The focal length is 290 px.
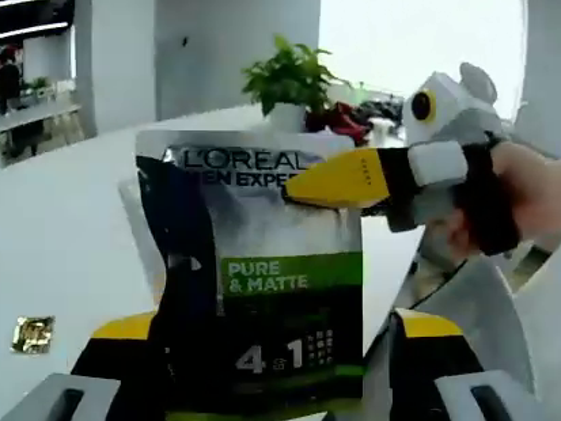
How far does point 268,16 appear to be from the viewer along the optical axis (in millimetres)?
2243

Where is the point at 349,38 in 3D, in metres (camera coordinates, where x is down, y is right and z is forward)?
(-1.400, 0.587, 2.017)

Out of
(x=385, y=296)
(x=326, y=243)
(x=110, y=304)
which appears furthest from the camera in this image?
(x=385, y=296)

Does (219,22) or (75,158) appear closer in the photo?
(75,158)

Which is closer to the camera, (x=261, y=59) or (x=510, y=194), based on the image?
(x=510, y=194)

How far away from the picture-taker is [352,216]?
144 millimetres

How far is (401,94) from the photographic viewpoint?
2011 mm

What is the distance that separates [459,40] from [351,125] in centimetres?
155.3

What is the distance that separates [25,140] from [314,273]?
3.249 meters

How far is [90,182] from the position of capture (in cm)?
62.4

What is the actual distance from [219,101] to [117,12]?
1466 mm

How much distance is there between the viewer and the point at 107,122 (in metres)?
2.318

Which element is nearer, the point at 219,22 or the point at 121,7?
the point at 121,7

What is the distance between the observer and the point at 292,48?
0.983 meters

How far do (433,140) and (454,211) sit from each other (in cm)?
5.4

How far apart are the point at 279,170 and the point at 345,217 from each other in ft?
0.135

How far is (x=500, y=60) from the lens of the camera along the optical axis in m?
1.437

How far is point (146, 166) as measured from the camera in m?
0.113

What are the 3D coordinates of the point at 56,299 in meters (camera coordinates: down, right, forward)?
(0.132, -0.313, 0.301)

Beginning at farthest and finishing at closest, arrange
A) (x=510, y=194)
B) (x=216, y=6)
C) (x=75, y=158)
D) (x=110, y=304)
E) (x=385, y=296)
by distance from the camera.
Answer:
1. (x=216, y=6)
2. (x=75, y=158)
3. (x=385, y=296)
4. (x=110, y=304)
5. (x=510, y=194)

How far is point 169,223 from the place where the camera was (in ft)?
0.369

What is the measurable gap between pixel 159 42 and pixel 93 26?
124.5cm

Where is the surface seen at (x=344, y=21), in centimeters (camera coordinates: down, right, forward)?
(-155.1, 54.7, 196.5)
